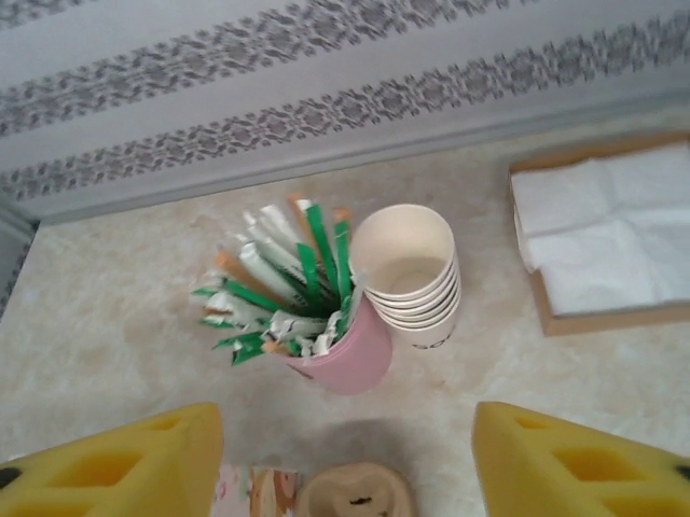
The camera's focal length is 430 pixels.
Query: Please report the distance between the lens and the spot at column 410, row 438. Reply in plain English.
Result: The range from the camera to the spot at column 410, row 438 is 456 millimeters.
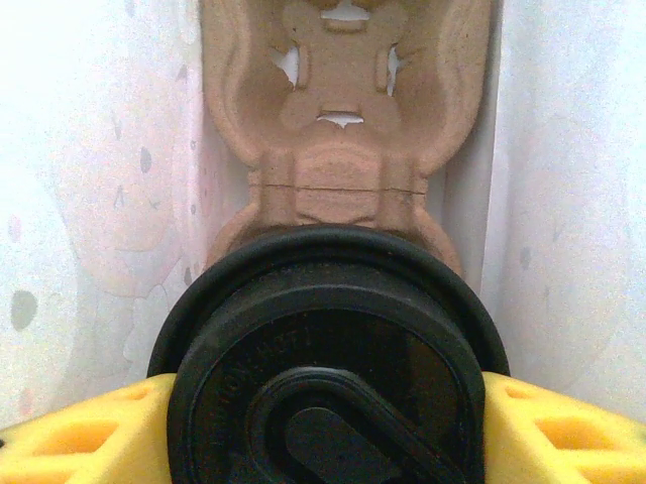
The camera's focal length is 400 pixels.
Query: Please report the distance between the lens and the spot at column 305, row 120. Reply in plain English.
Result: The range from the camera to the spot at column 305, row 120 is 189 millimeters.
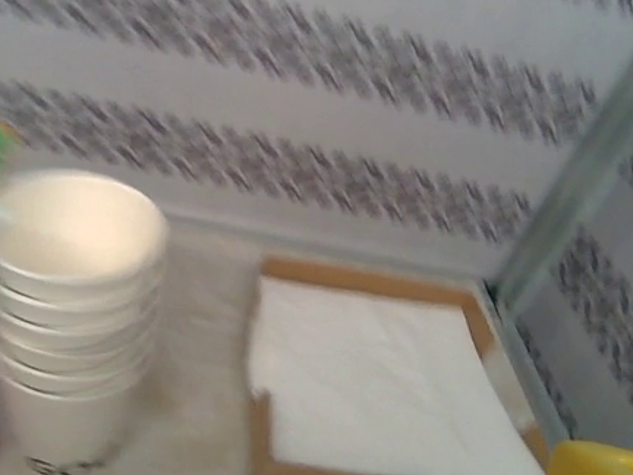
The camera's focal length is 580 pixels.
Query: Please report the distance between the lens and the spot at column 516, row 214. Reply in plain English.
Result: The range from the camera to the spot at column 516, row 214 is 680 millimeters.
